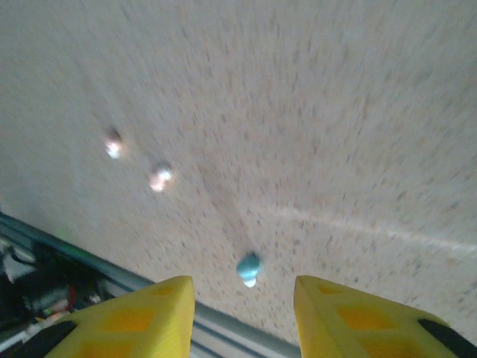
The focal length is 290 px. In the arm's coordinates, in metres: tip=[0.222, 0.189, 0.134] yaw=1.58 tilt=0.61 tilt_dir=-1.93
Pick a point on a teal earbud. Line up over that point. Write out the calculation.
Teal earbud: at (248, 268)
Where the gripper would land: (343, 195)
Error right in the picture ≈ -0.068 m
Error up in the picture ≈ -0.071 m
Picture right, in the arm's axes = (cos(yaw), sin(yaw)) = (cos(1.58), sin(1.58)) = (-0.009, 1.000)
Picture up, in the arm's axes = (-sin(yaw), cos(yaw)) = (-1.000, -0.009)
Move = error right × picture right + error up × picture up = -0.068 × (-0.009, 1.000) + (-0.071) × (-1.000, -0.009) = (0.072, -0.067) m
Goal = tip + move = (0.222, 0.189) + (0.072, -0.067) = (0.294, 0.122) m
Distance to move = √(0.072² + (-0.067)²) = 0.098 m
Lined up before moving (within 0.02 m)? 0.098 ≥ 0.02, so no
